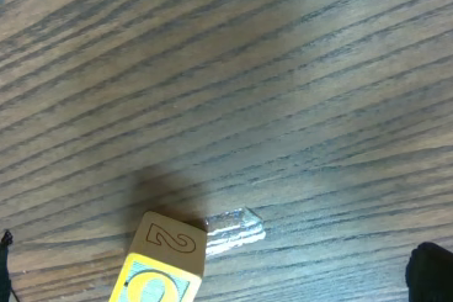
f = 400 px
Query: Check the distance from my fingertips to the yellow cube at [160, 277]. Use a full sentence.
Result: The yellow cube at [160, 277] is located 6.5 cm from the end effector's fingertips.
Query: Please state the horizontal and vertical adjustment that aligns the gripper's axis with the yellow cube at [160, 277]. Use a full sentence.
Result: The alignment correction needed for the yellow cube at [160, 277] in the end effector's frame is 2.2 cm left and 4.7 cm down.
